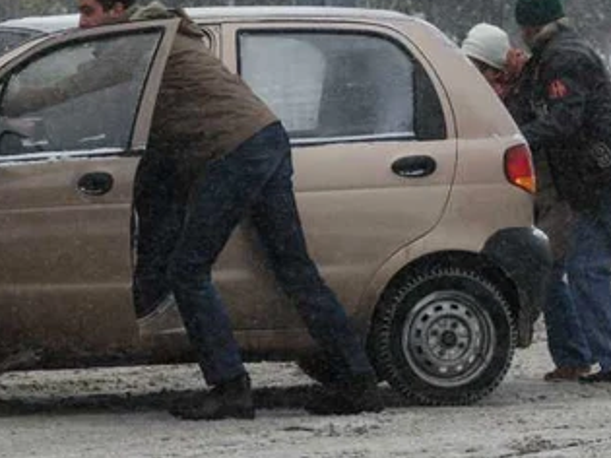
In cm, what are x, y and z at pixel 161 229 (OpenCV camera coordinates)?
(-52, 0, 1098)

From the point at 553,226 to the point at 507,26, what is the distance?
3822cm

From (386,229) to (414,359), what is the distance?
1.74 feet

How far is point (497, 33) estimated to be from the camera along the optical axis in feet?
41.3

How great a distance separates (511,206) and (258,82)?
3.54 ft

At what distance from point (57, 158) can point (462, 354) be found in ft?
5.82

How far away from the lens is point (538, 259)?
11.5 metres

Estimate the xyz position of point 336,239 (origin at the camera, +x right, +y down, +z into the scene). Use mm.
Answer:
(116, 40, 11257)

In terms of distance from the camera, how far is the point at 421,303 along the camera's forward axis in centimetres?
1142

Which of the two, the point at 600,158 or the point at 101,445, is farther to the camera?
the point at 600,158

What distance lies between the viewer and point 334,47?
37.5ft

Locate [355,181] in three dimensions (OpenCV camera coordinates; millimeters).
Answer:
(189, -178, 11272)

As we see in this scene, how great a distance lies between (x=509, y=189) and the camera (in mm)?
11506

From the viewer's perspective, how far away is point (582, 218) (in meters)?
12.5

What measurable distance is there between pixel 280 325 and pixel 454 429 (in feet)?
2.98

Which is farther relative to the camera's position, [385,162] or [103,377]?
[103,377]

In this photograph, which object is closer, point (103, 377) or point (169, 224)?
point (169, 224)

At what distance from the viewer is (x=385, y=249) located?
11.3 metres

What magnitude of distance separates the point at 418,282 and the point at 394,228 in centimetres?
24

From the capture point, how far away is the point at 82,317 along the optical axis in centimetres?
1092

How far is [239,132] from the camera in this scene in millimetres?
10799
